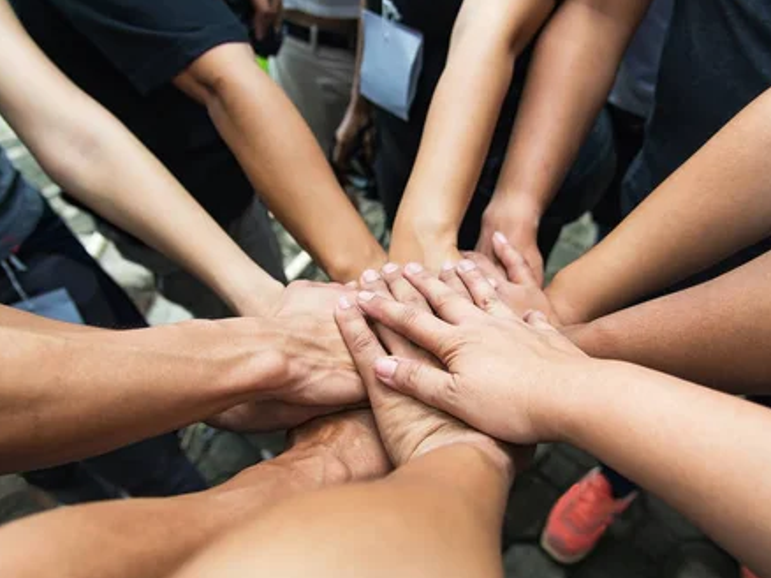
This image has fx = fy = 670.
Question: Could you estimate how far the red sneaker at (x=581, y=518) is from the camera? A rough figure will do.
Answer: roughly 97 centimeters

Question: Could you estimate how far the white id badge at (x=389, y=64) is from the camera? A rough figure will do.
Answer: roughly 82 centimeters

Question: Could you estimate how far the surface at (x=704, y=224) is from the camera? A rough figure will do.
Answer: roughly 60 centimeters

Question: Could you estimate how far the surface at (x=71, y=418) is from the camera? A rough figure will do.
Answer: roughly 51 centimeters

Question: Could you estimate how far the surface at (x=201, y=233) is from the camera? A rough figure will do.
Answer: roughly 71 centimeters

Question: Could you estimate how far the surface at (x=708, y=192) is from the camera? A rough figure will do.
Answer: roughly 59 centimeters

